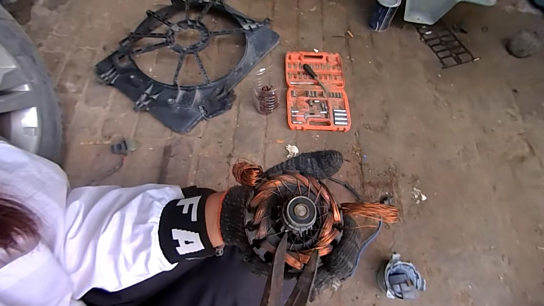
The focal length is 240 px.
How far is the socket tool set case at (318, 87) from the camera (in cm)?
102.7
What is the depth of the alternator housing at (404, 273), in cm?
73.0
